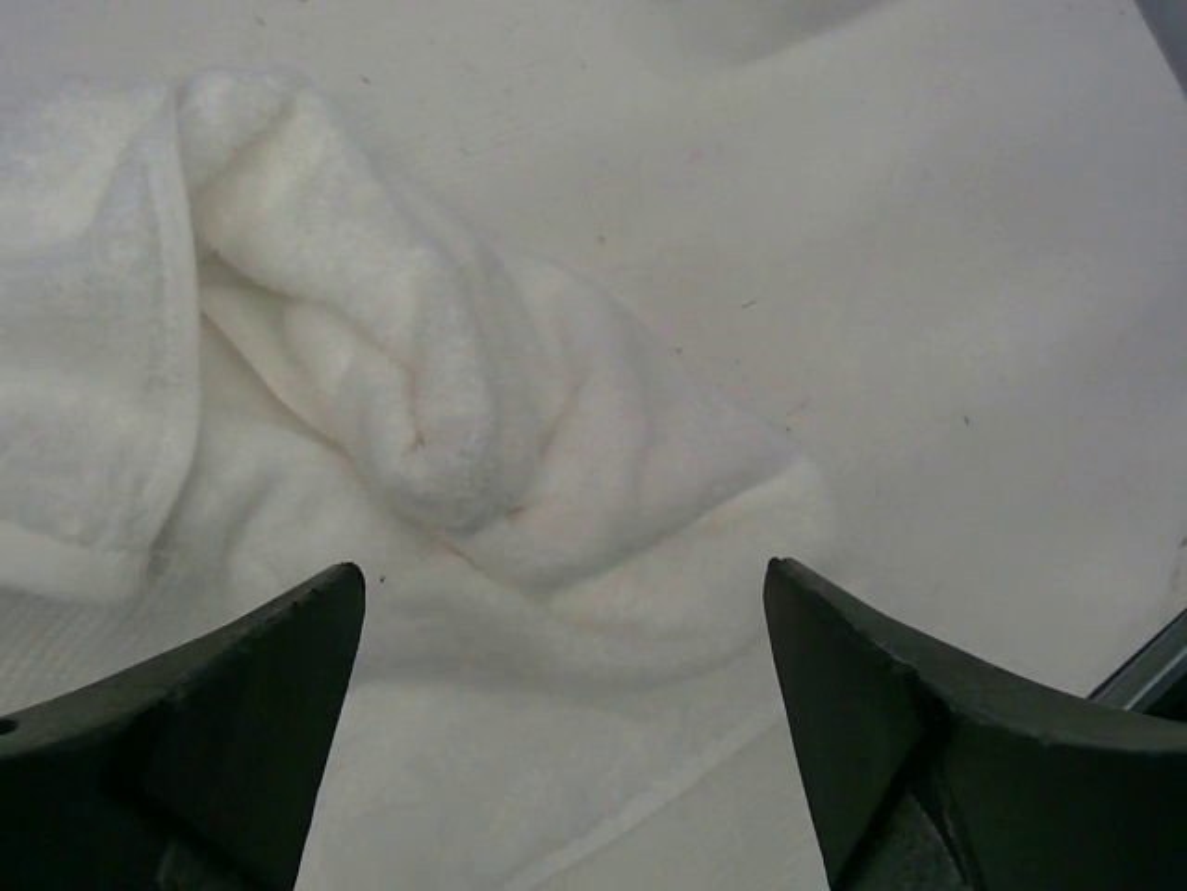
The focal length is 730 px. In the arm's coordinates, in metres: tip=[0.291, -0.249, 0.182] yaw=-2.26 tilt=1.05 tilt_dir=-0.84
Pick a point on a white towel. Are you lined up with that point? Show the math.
White towel: at (401, 398)
Going straight down, the gripper lands at: (493, 579)
Offset right in the picture ≈ -0.035 m
Offset up in the picture ≈ 0.055 m
Picture right, in the arm's axes = (cos(yaw), sin(yaw)) = (cos(-2.26), sin(-2.26)) = (-0.636, -0.772)
Picture up, in the arm's axes = (-sin(yaw), cos(yaw)) = (0.772, -0.636)
Move = offset right · picture right + offset up · picture up = -0.035 · (-0.636, -0.772) + 0.055 · (0.772, -0.636) = (0.065, -0.008) m
Target = tip + move = (0.291, -0.249) + (0.065, -0.008) = (0.356, -0.257) m
Distance to move = √(0.065² + (-0.008)²) = 0.065 m
Lined up (within 0.02 m)? 0.065 ≥ 0.02, so no
